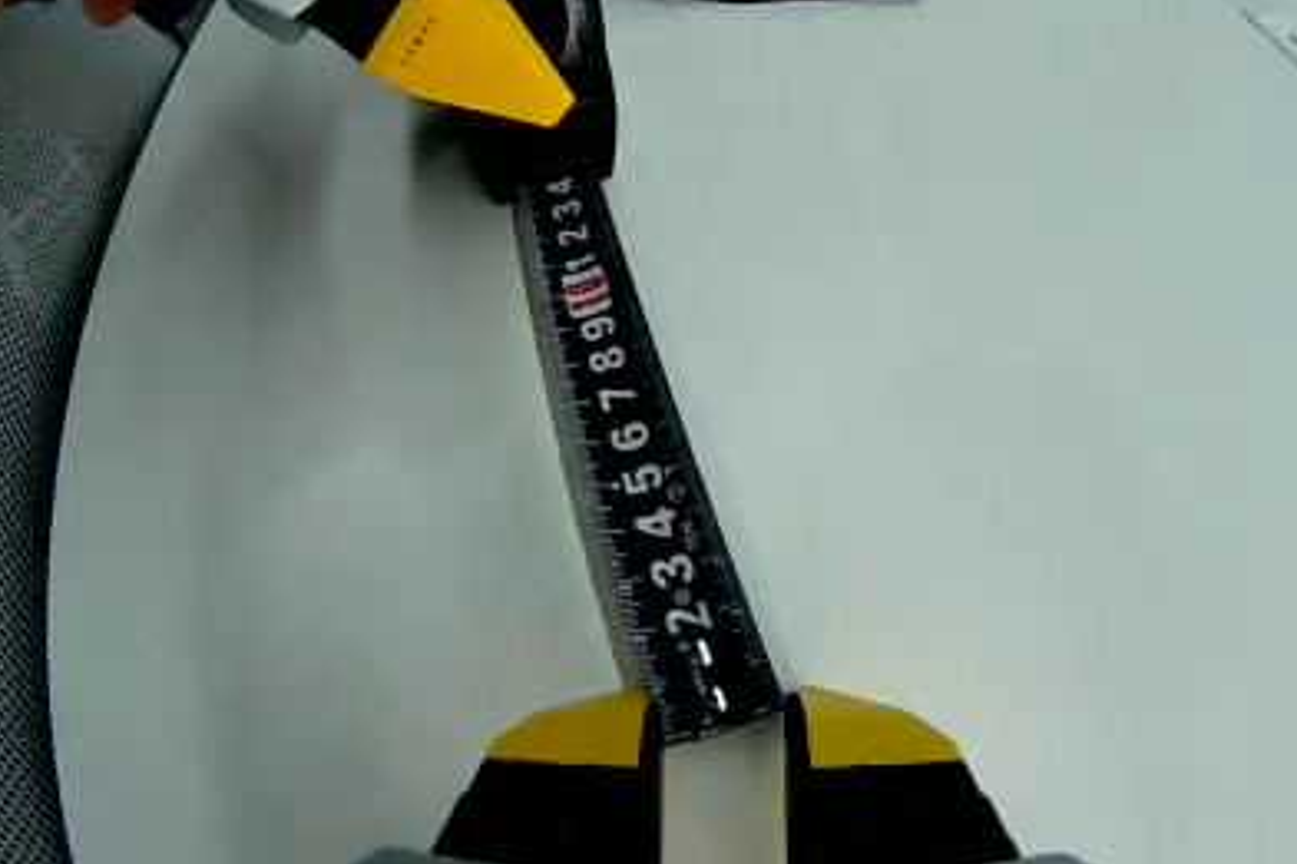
How wide must the gripper open to fit around the tape measure seen at x=686, y=630? [cm] A rough figure will do. Answer in a sentence.
The estimated width of the tape measure seen at x=686, y=630 is 3cm.
Please report the distance between the lens and the tape measure seen at x=686, y=630. [cm] A rough figure will do. Answer in a sentence.
Seen from the camera, the tape measure seen at x=686, y=630 lies at a depth of 12cm.
